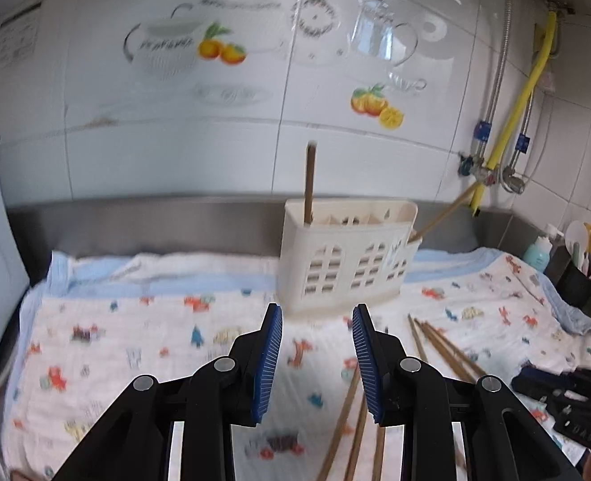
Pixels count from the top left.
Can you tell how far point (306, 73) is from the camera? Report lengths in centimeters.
Around 33.1 cm.
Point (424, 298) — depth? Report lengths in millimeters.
It's about 416 mm away.
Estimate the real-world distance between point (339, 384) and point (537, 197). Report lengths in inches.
My estimate is 26.9 in.
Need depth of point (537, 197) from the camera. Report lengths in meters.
Estimated at 0.505 m.
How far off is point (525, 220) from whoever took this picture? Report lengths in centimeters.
The camera is 53.6 cm from point (525, 220).
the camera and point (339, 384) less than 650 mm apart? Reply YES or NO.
YES
